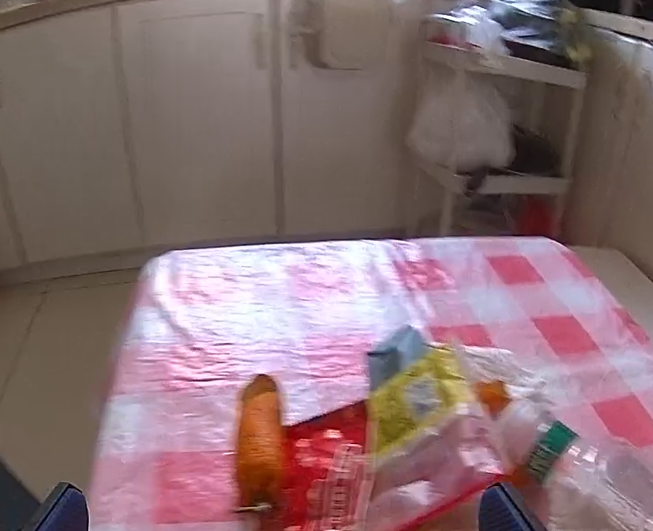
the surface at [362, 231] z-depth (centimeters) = 135.2
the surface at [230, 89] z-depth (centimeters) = 111.7
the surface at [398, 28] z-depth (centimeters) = 108.6
